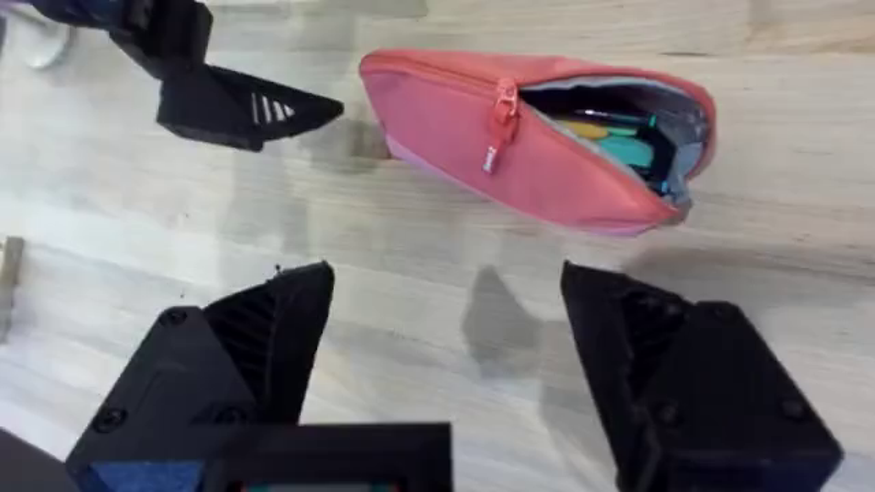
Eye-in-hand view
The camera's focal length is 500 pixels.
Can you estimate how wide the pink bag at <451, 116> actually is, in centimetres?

~9.8 cm

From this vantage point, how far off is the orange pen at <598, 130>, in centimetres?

~31.7 cm

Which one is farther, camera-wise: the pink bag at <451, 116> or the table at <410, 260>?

the table

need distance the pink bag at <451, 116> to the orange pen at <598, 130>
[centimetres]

~9.3 cm

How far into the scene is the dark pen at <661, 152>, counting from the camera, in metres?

~0.306 m

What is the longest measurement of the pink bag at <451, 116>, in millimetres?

~223 mm

